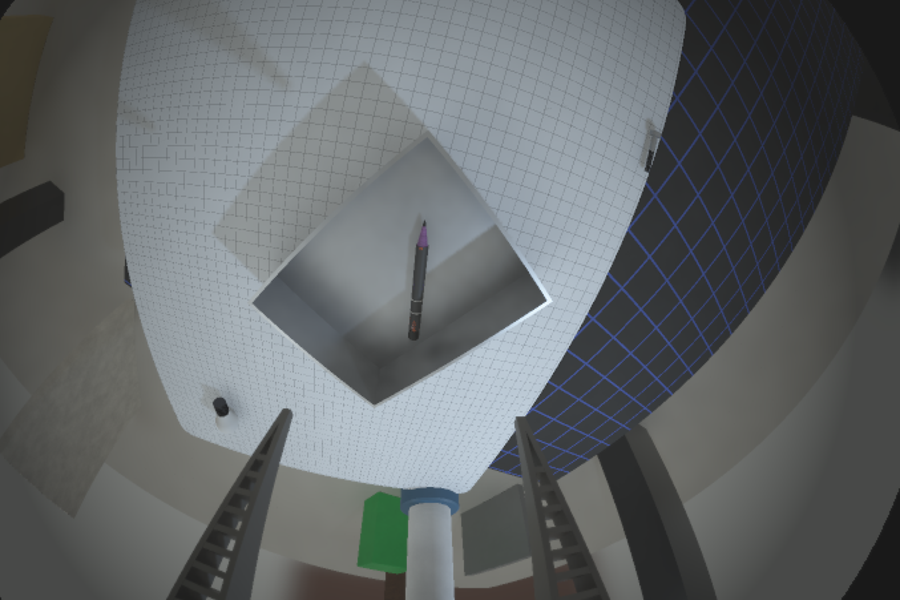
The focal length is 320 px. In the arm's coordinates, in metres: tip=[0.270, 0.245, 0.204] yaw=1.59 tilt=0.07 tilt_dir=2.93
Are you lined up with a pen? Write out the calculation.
Pen: at (418, 284)
Spot straight below the gripper: (411, 273)
Gap right in the image ≈ 0.004 m
Gap up in the image ≈ -0.004 m
Image right, in the arm's axes = (cos(yaw), sin(yaw)) = (cos(1.59), sin(1.59)) = (-0.019, 1.000)
Image up, in the arm's axes = (-sin(yaw), cos(yaw)) = (-1.000, -0.019)
Move = gap right × image right + gap up × image up = 0.004 × (-0.019, 1.000) + (-0.004) × (-1.000, -0.019) = (0.004, 0.004) m
Target = tip + move = (0.270, 0.245) + (0.004, 0.004) = (0.274, 0.249) m
Distance to move = √(0.004² + 0.004²) = 0.006 m
Lined up (within 0.02 m)? 0.006 < 0.02, so yes
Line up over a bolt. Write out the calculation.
Bolt: at (652, 149)
Spot straight below the gripper: (411, 273)
Gap right in the image ≈ 0.176 m
Gap up in the image ≈ 0.110 m
Image right, in the arm's axes = (cos(yaw), sin(yaw)) = (cos(1.59), sin(1.59)) = (-0.019, 1.000)
Image up, in the arm's axes = (-sin(yaw), cos(yaw)) = (-1.000, -0.019)
Move = gap right × image right + gap up × image up = 0.176 × (-0.019, 1.000) + 0.110 × (-1.000, -0.019) = (-0.113, 0.174) m
Target = tip + move = (0.270, 0.245) + (-0.113, 0.174) = (0.157, 0.419) m
Distance to move = √((-0.113)² + 0.174²) = 0.207 m
Lined up already (within 0.02 m)? 0.207 ≥ 0.02, so no
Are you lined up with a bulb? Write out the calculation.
Bulb: at (225, 417)
Spot straight below the gripper: (411, 273)
Gap right in the image ≈ -0.220 m
Gap up in the image ≈ -0.167 m
Image right, in the arm's axes = (cos(yaw), sin(yaw)) = (cos(1.59), sin(1.59)) = (-0.019, 1.000)
Image up, in the arm's axes = (-sin(yaw), cos(yaw)) = (-1.000, -0.019)
Move = gap right × image right + gap up × image up = -0.220 × (-0.019, 1.000) + (-0.167) × (-1.000, -0.019) = (0.171, -0.217) m
Target = tip + move = (0.270, 0.245) + (0.171, -0.217) = (0.441, 0.028) m
Distance to move = √(0.171² + (-0.217)²) = 0.276 m
Lined up (within 0.02 m)? 0.276 ≥ 0.02, so no
